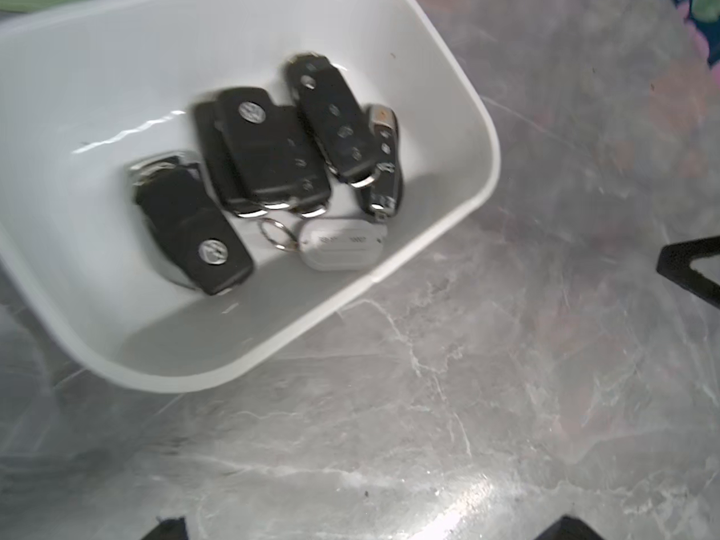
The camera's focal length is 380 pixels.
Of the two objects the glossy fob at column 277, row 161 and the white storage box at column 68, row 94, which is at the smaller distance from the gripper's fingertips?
The glossy fob

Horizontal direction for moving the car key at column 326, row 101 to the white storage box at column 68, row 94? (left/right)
Left

